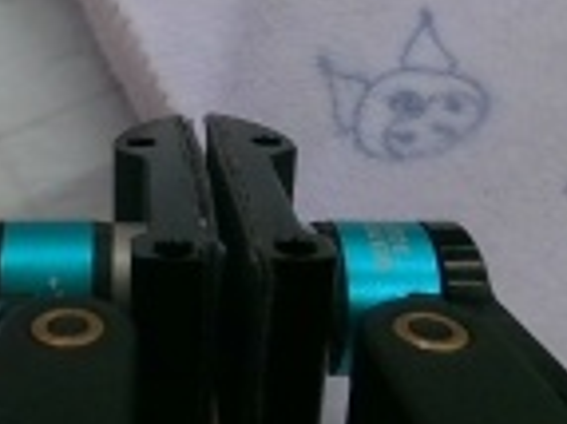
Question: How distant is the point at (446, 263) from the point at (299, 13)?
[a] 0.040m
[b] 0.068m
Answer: b

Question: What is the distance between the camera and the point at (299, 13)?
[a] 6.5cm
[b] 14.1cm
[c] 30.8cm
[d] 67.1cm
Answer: b

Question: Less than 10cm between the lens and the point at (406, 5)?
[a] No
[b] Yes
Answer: a

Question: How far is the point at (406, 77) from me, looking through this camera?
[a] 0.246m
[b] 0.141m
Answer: b

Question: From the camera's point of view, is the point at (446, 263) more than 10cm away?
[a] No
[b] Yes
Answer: a

